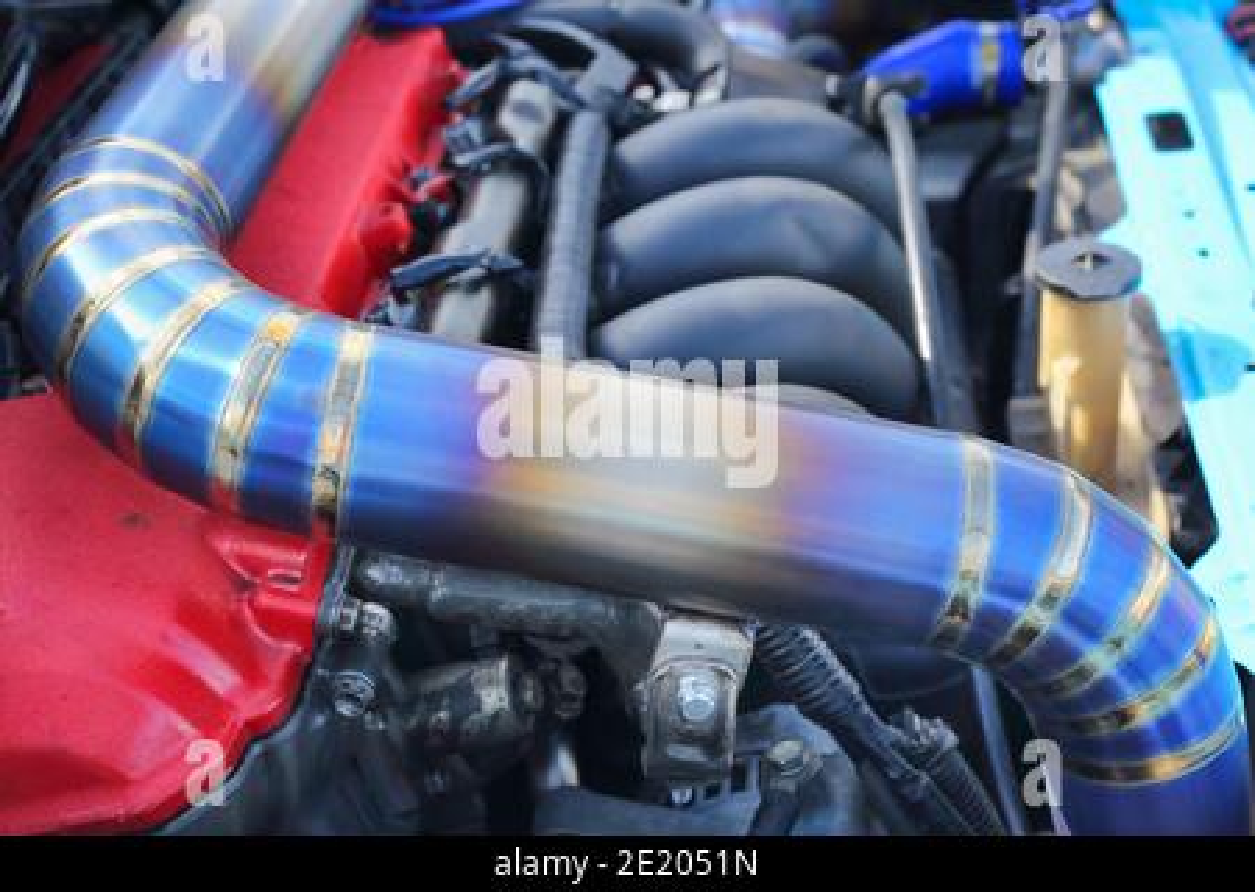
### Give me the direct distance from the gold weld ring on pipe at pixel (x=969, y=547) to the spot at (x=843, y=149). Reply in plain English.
About 0.376 meters.

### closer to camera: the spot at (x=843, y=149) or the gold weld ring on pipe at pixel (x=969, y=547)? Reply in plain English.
The nearer one is the gold weld ring on pipe at pixel (x=969, y=547).

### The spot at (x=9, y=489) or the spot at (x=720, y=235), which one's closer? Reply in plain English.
The spot at (x=9, y=489), I think.

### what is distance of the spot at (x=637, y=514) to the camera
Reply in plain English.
Around 0.837 meters.

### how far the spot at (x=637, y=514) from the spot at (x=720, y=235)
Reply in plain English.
The distance is about 0.269 meters.

